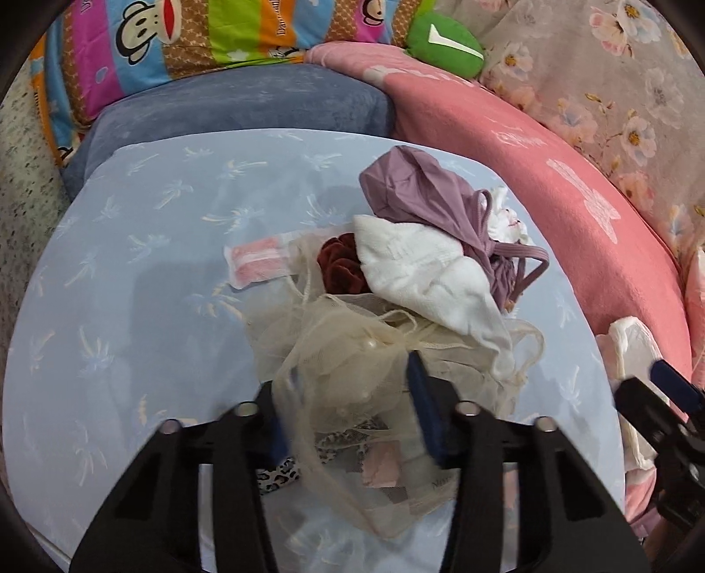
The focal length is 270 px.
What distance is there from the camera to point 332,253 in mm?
151

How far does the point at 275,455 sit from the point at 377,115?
71.3cm

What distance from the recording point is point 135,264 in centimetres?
17.2

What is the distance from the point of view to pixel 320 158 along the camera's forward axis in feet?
0.963

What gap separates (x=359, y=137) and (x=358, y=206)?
0.161m

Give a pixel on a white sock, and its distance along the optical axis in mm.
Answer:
(423, 273), 122 mm

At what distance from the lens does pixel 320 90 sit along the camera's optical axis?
0.498 meters

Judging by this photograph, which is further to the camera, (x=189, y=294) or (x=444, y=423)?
(x=189, y=294)

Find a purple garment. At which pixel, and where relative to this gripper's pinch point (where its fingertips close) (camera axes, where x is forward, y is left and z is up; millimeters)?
(423, 194), offset (22, -39, 90)

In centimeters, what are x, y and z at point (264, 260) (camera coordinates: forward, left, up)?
(19.5, 7.1, 2.0)

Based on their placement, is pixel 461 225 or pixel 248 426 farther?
pixel 461 225

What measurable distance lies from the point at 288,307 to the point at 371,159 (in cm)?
23.0

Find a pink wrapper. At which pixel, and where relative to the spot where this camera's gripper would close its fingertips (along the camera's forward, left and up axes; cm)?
(258,262), offset (6.3, 7.5, 5.3)

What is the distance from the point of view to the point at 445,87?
21.52 inches

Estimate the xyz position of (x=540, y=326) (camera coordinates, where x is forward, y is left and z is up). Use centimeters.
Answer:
(22.5, -18.2, -3.9)

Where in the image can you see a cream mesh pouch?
(353, 379)

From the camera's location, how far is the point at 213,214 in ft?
0.712

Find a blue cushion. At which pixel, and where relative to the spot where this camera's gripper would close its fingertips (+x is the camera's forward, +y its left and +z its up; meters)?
[247, 102], offset (0.269, 0.215, 0.393)

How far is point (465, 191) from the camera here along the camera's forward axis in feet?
0.496

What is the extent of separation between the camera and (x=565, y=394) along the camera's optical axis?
7.36 inches

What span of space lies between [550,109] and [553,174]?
70.8cm

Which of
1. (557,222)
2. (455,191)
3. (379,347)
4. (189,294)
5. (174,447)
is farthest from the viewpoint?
(557,222)

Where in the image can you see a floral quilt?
[595,75]
